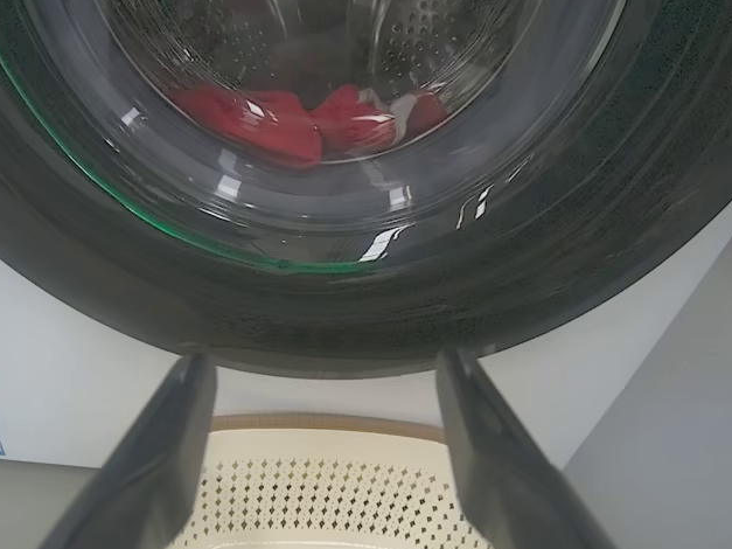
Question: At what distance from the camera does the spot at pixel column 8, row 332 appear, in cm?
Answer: 38.8

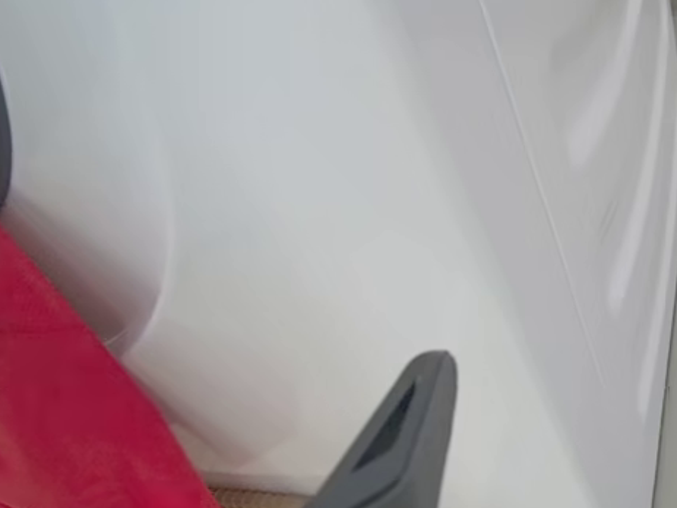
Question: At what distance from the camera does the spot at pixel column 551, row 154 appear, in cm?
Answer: 27.8

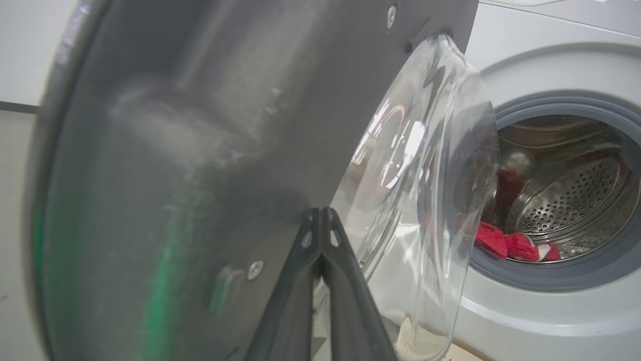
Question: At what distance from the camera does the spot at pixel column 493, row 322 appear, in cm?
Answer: 45.1

